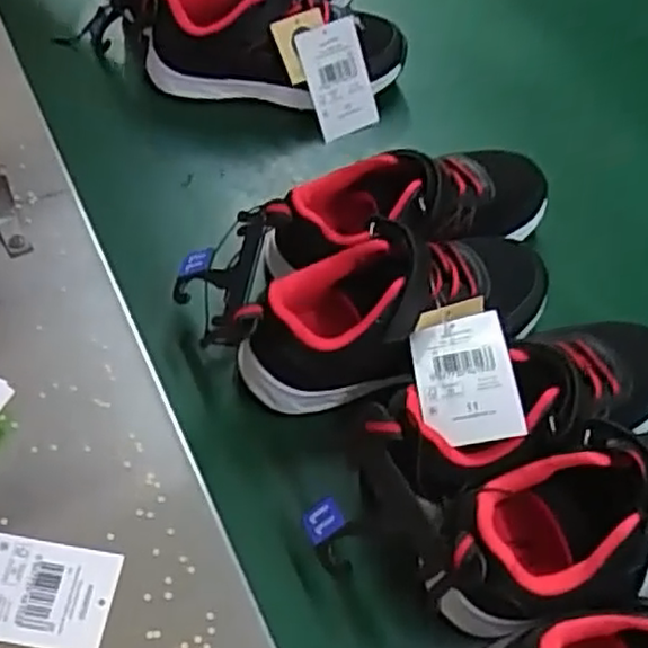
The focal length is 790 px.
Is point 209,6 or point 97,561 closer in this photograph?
point 97,561

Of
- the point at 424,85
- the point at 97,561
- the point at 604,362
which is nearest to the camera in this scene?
the point at 97,561

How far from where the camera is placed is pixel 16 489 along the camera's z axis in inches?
15.68

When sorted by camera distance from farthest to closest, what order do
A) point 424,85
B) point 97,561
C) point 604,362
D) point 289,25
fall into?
point 424,85, point 289,25, point 604,362, point 97,561

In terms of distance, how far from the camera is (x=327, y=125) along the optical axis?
587 mm

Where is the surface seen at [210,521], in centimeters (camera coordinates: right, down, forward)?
(-5.8, 10.0, 39.3)

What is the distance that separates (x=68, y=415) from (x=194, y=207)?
0.19 meters

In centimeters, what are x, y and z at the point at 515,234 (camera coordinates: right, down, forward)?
(12.9, -6.0, 53.6)

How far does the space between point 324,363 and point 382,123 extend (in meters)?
0.25

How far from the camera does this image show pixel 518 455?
1.305ft

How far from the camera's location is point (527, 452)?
0.40 metres

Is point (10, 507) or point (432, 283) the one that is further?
point (432, 283)

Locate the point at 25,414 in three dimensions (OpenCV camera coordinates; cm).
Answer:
(-16.3, 4.9, 42.1)

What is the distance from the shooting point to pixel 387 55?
1.943ft

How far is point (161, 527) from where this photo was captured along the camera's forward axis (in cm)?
39.0

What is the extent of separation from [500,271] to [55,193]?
298 mm

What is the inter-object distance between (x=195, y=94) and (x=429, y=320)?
28.6cm

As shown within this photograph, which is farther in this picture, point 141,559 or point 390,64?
point 390,64

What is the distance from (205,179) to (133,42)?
138mm

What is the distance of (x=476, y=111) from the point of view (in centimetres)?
66.1

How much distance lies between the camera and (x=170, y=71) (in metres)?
0.60

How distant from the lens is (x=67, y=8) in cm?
69.2

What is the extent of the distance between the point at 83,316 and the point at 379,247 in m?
0.18
